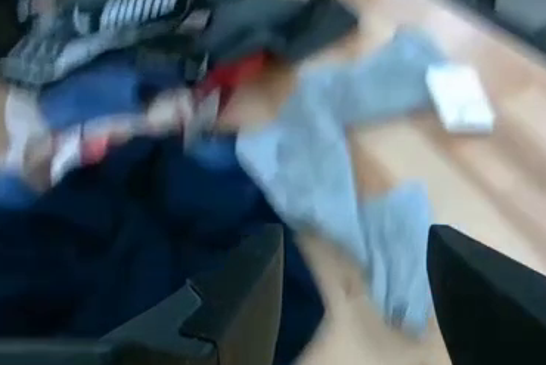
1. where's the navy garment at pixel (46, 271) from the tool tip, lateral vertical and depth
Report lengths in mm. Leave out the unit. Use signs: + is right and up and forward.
(-131, -63, 87)
